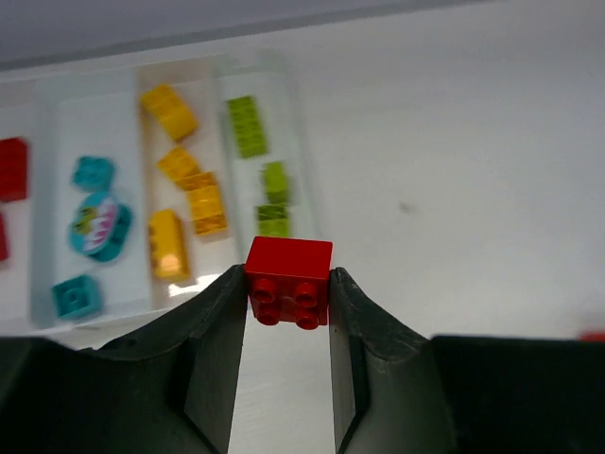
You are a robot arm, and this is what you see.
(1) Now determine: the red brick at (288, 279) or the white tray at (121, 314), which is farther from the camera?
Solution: the white tray
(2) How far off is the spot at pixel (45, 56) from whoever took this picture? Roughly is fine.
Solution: 45 centimetres
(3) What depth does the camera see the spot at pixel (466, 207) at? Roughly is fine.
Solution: 38 centimetres
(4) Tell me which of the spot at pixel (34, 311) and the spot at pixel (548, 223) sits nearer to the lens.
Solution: the spot at pixel (34, 311)
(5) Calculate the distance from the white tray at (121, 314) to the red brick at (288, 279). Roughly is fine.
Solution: 28 centimetres
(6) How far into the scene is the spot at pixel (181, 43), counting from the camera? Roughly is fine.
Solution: 46 centimetres
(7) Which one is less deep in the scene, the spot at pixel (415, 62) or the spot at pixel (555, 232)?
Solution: the spot at pixel (555, 232)
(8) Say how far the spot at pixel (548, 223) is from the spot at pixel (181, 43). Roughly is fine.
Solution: 47 centimetres
